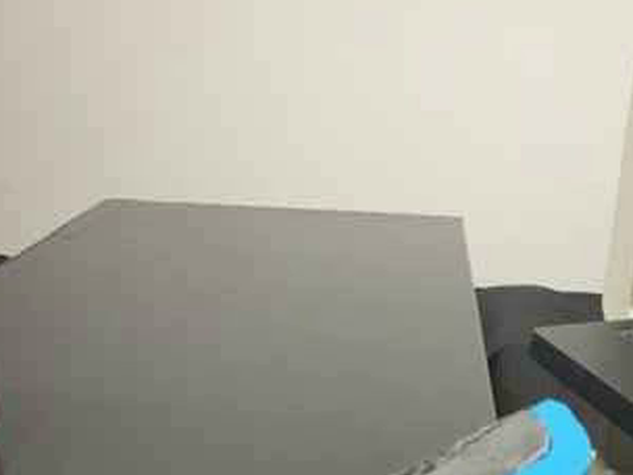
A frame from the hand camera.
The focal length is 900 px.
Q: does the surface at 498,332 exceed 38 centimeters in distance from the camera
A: Yes
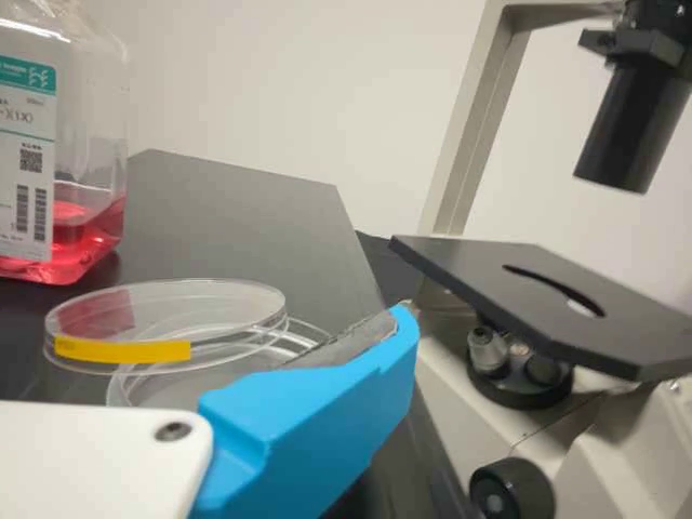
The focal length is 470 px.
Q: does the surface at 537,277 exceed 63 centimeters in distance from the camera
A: No
